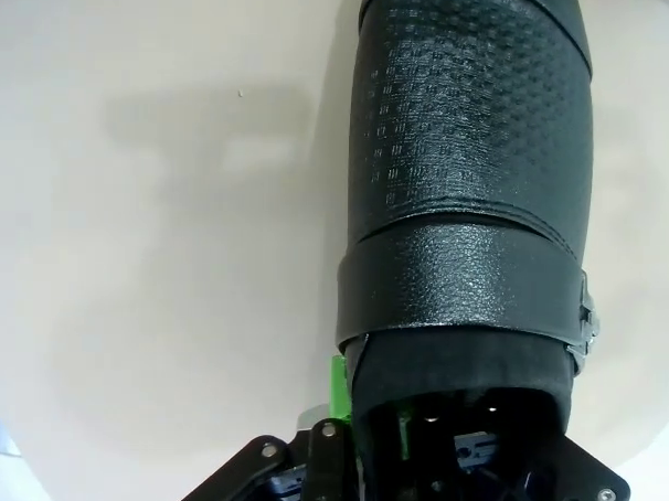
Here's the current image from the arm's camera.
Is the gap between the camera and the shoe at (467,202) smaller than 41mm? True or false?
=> false
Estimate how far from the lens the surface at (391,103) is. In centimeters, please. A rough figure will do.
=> approx. 10cm
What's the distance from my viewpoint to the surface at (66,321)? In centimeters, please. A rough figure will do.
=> approx. 15cm
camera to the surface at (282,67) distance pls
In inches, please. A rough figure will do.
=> approx. 5in
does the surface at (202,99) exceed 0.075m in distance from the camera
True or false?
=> true
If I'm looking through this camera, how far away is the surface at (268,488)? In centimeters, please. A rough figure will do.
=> approx. 9cm
